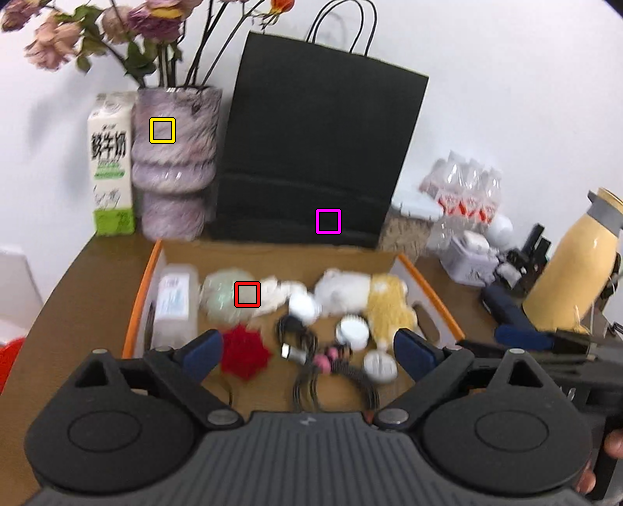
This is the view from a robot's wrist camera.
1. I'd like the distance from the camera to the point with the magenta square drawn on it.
435 millimeters
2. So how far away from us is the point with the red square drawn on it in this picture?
307 millimeters
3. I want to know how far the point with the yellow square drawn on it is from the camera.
310 millimeters
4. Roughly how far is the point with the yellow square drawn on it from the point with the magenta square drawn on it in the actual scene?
272 millimeters
